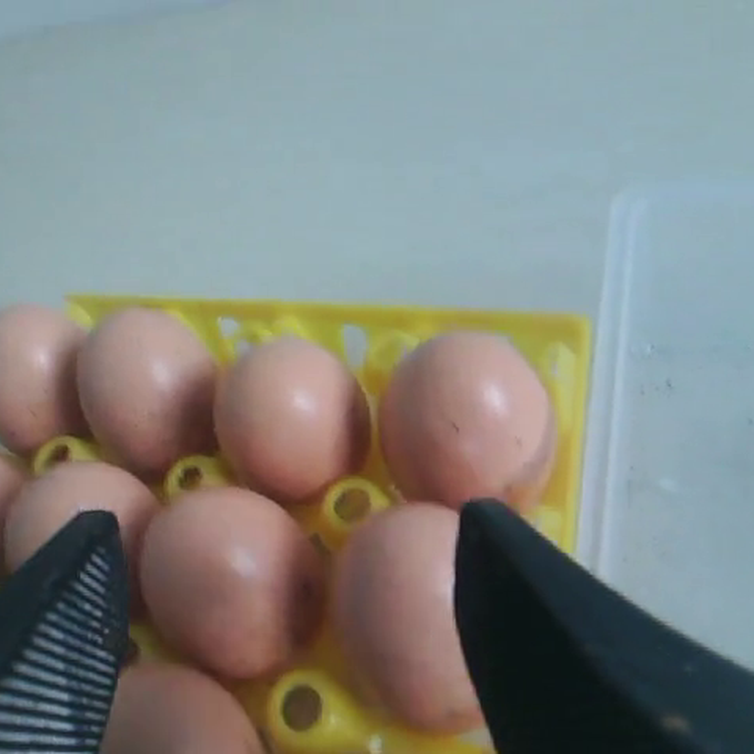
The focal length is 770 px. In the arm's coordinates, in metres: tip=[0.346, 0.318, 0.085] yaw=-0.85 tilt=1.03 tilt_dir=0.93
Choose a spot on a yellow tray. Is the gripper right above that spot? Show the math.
Yellow tray: at (307, 710)
Spot straight below the gripper: (351, 640)
Error right in the picture ≈ -0.014 m
Error up in the picture ≈ -0.008 m
Picture right, in the arm's axes = (cos(yaw), sin(yaw)) = (cos(-0.85), sin(-0.85)) = (0.660, -0.751)
Picture up, in the arm's axes = (-sin(yaw), cos(yaw)) = (0.751, 0.660)
Move = error right * picture right + error up * picture up = -0.014 * (0.660, -0.751) + (-0.008) * (0.751, 0.660) = (-0.015, 0.005) m
Target = tip + move = (0.346, 0.318) + (-0.015, 0.005) = (0.331, 0.323) m
Length of the move = sqrt((-0.015)^2 + 0.005^2) = 0.016 m
Lined up (within 0.02 m)? 0.016 < 0.02, so yes
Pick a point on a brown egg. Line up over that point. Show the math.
Brown egg: at (230, 572)
Spot straight below the gripper: (351, 640)
Error right in the picture ≈ -0.026 m
Error up in the picture ≈ 0.016 m
Picture right, in the arm's axes = (cos(yaw), sin(yaw)) = (cos(-0.85), sin(-0.85)) = (0.660, -0.751)
Picture up, in the arm's axes = (-sin(yaw), cos(yaw)) = (0.751, 0.660)
Move = error right * picture right + error up * picture up = -0.026 * (0.660, -0.751) + 0.016 * (0.751, 0.660) = (-0.005, 0.030) m
Target = tip + move = (0.346, 0.318) + (-0.005, 0.030) = (0.341, 0.348) m
Length of the move = sqrt((-0.005)^2 + 0.030^2) = 0.030 m
Already lined up (within 0.02 m)? 0.030 >= 0.02, so no
